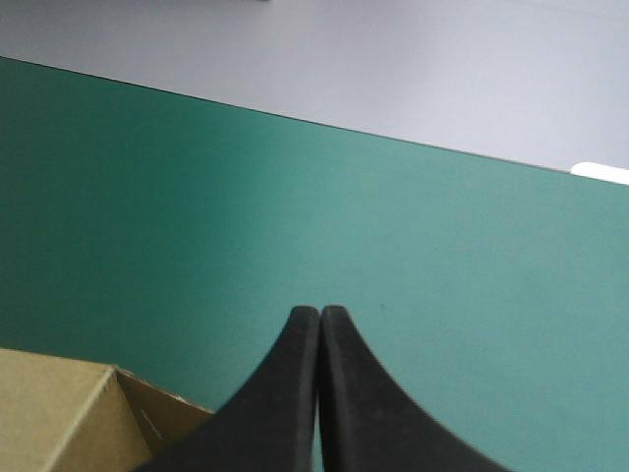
[INFO] depth reading for point (302, 215): 513 millimeters
[INFO] point (552, 255) depth: 499 millimeters
[INFO] camera-to-point (144, 291) distance: 464 millimeters
[INFO] point (100, 329) depth: 444 millimeters
[INFO] point (511, 262) depth estimate: 492 millimeters
[INFO] camera-to-point (63, 153) distance: 551 millimeters
[INFO] point (488, 209) distance from viewpoint: 527 millimeters
